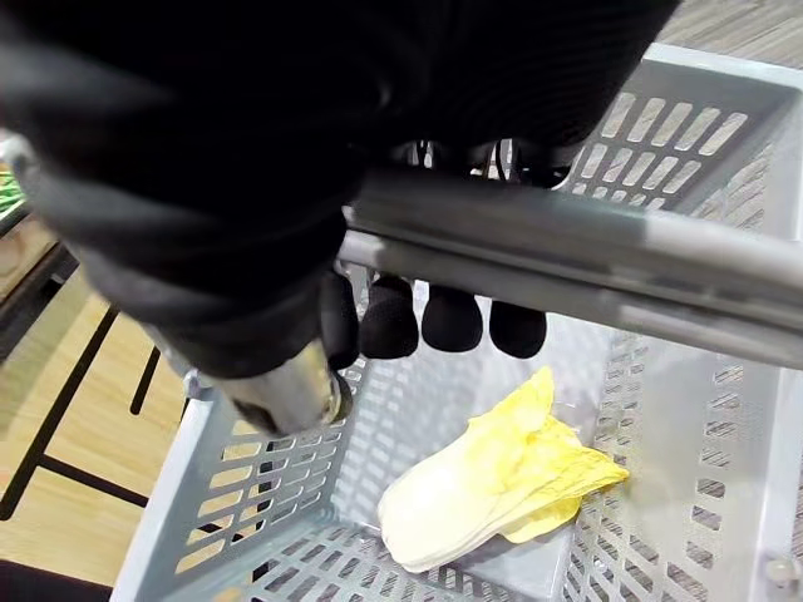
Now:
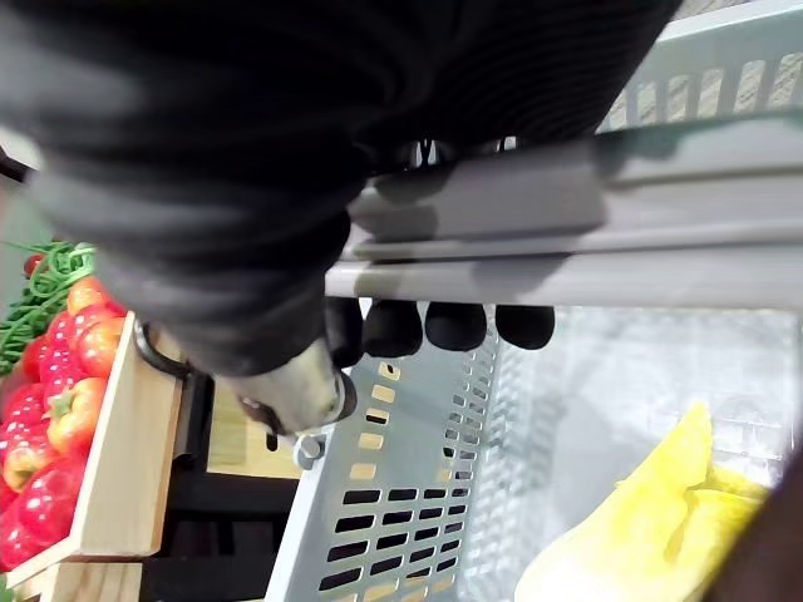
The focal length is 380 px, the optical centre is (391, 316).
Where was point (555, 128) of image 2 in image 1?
on the gripper
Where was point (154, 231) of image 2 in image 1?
on the gripper
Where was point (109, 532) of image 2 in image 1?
out of view
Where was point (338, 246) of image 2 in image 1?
on the gripper
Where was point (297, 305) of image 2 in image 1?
on the gripper
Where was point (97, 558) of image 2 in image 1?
out of view
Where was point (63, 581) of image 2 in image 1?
out of view
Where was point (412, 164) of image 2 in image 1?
on the gripper
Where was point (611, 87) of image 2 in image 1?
on the gripper
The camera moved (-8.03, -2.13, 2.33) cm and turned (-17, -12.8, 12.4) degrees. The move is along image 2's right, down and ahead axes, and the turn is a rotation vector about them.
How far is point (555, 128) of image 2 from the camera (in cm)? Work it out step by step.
Match in image 1: it moves with the camera, so can't triangulate
Estimated depth ≈ 7.3 cm
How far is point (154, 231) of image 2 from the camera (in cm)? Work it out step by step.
Match in image 1: it moves with the camera, so can't triangulate
Estimated depth ≈ 4.9 cm
